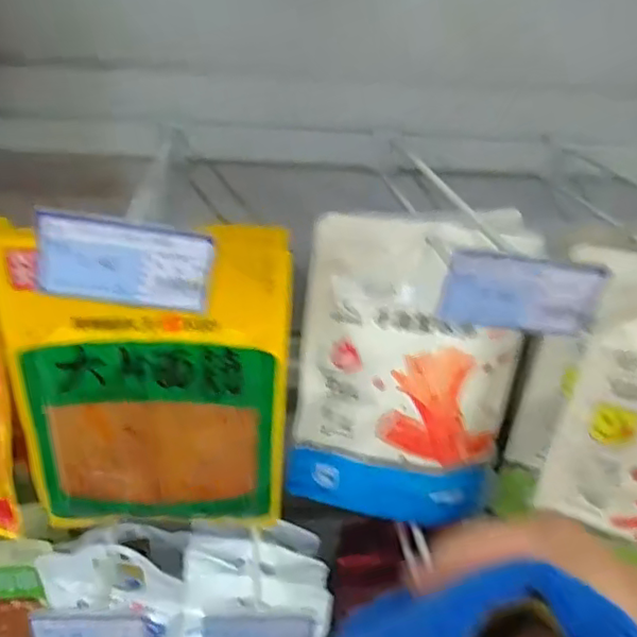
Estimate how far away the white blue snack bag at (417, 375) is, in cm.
50.4
